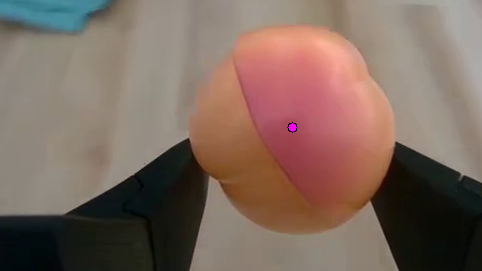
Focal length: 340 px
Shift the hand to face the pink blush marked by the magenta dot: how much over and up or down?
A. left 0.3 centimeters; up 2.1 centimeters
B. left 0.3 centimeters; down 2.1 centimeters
A
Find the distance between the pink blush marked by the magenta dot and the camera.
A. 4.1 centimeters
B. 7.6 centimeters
B
